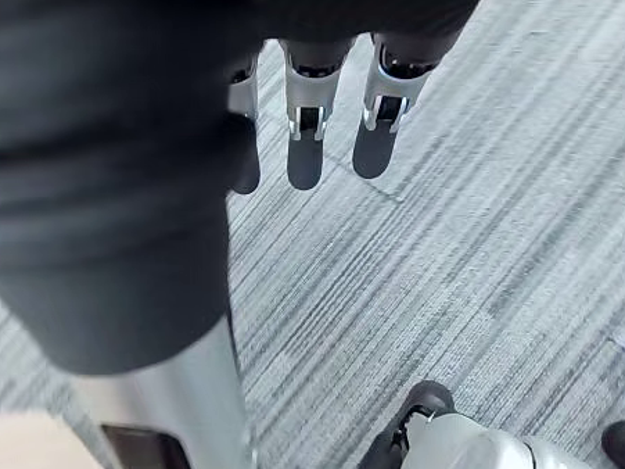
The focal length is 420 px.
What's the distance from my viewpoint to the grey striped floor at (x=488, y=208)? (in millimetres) 632 millimetres
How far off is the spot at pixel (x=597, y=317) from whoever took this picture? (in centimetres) 57.8 centimetres
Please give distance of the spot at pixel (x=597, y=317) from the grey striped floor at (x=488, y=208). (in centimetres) 19.0 centimetres
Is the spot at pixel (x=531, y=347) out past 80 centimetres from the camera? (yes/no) no
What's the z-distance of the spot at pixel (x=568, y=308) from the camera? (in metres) 0.584 metres
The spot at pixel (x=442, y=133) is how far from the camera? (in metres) 0.673 metres
